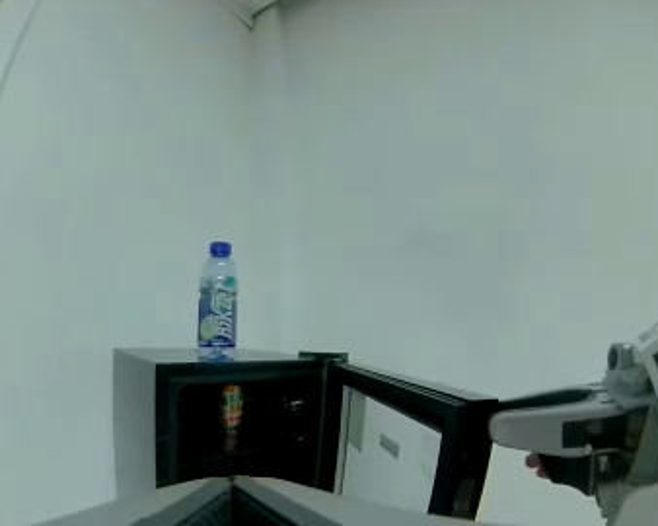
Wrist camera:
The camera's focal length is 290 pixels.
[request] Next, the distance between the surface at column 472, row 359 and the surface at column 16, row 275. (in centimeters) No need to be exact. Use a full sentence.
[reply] Taking depth into account, the surface at column 472, row 359 and the surface at column 16, row 275 are 115 centimeters apart.
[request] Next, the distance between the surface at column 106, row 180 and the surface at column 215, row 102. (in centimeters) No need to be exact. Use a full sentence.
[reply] Taking depth into account, the surface at column 106, row 180 and the surface at column 215, row 102 are 59 centimeters apart.
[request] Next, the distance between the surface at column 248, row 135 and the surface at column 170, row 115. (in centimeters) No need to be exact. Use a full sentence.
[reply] Taking depth into account, the surface at column 248, row 135 and the surface at column 170, row 115 are 38 centimeters apart.
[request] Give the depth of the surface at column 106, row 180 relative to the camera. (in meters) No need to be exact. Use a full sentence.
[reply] Seen from the camera, the surface at column 106, row 180 lies at a depth of 0.61 meters.
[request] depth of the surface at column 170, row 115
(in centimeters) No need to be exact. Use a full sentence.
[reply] The range from the camera to the surface at column 170, row 115 is 83 centimeters.
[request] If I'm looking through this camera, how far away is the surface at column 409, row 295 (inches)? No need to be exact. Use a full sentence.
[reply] The surface at column 409, row 295 is at a depth of 36 inches.
